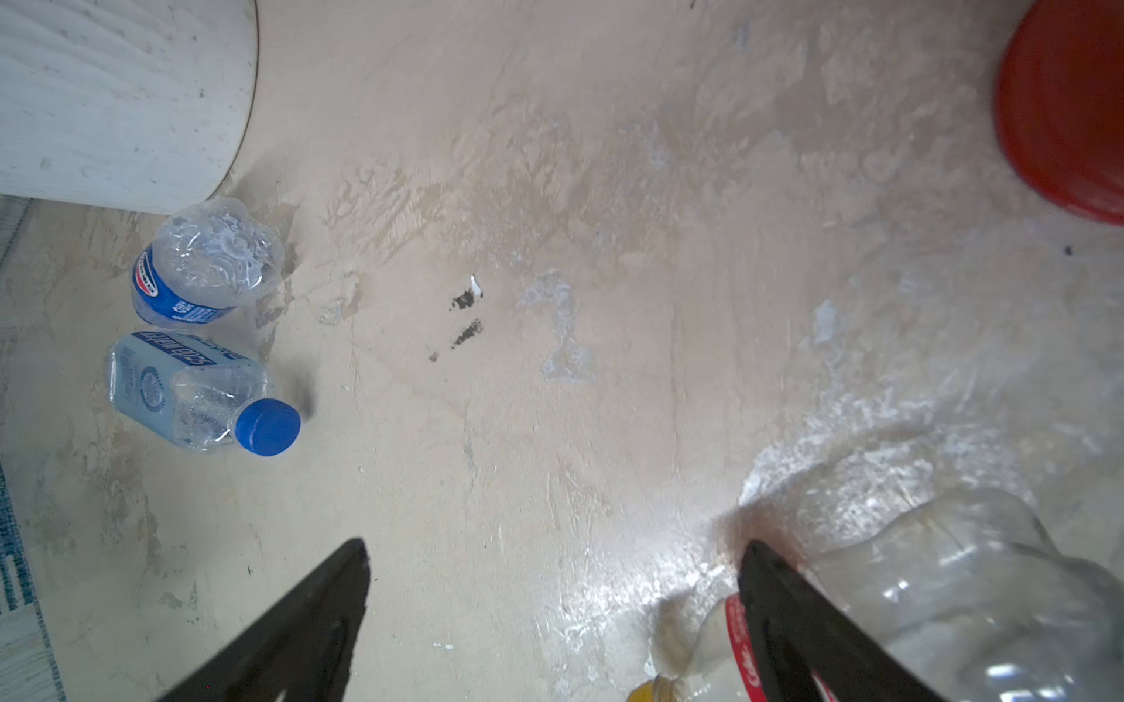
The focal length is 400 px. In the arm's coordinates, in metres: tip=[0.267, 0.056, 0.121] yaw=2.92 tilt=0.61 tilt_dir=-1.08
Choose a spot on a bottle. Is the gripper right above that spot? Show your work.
Bottle: pixel (181, 384)
Where the gripper would land: (642, 452)
Error right in the picture: about -0.275 m
Error up in the picture: about 0.026 m
Picture right, in the arm's axes = (cos(yaw), sin(yaw)) = (cos(2.92), sin(2.92)) = (-0.976, 0.220)
Picture up, in the arm's axes = (-sin(yaw), cos(yaw)) = (-0.220, -0.976)
Move = error right * picture right + error up * picture up = -0.275 * (-0.976, 0.220) + 0.026 * (-0.220, -0.976) = (0.263, -0.086) m
Target = tip + move = (0.267, 0.056) + (0.263, -0.086) = (0.530, -0.030) m
Length of the move = sqrt(0.263^2 + (-0.086)^2) = 0.277 m
Lined up (within 0.02 m)? 0.277 >= 0.02, so no
